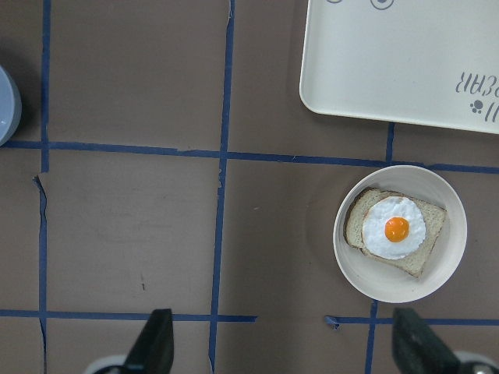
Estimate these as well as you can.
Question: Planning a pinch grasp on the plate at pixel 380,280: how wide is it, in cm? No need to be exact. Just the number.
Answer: 20

